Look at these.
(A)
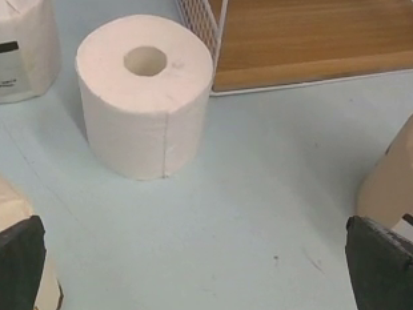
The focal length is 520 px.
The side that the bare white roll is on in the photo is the left.
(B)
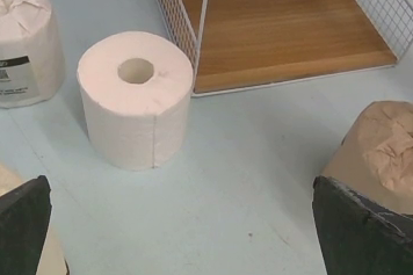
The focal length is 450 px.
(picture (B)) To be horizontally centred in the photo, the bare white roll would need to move right.
